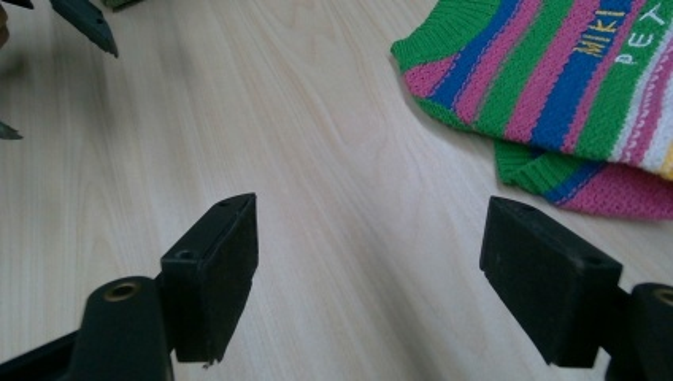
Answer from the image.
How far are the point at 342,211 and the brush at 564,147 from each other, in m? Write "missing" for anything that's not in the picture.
missing

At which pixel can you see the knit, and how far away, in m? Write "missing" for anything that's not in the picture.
557,88, 0.186 metres

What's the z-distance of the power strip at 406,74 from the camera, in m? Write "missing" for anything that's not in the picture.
missing

